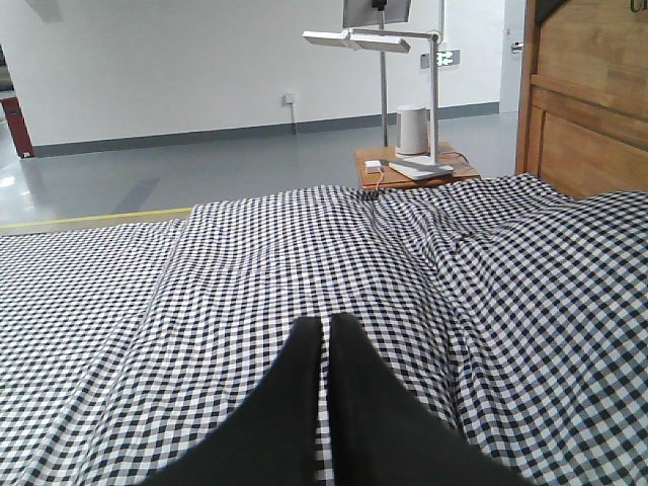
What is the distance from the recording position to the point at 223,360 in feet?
2.474

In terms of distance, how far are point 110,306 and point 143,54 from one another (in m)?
3.996

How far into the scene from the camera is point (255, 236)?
1.187 metres

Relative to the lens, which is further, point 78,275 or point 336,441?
point 78,275

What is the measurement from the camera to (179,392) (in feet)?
2.274

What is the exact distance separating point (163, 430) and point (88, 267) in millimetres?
774

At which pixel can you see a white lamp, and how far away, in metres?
(354, 42), 1.526 metres

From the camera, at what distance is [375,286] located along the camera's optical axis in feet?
2.933

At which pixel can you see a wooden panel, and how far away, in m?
[592, 101], 1.129 m

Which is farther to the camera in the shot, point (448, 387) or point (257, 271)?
point (257, 271)

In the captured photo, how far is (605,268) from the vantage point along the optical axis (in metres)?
0.731

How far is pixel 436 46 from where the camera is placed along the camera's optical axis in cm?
160.1

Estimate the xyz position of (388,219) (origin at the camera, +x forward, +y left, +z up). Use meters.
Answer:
(1.285, -0.165, 0.025)

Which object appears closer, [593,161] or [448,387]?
[448,387]

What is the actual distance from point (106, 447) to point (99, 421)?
0.085 metres

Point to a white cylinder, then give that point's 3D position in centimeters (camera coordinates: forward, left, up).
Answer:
(410, 131), at (188.4, -32.5, 36.8)

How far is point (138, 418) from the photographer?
65.0 centimetres

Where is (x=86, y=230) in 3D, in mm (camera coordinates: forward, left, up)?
(1530, 721, -4)

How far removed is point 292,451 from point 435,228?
1124 mm

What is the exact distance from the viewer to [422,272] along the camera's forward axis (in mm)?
999
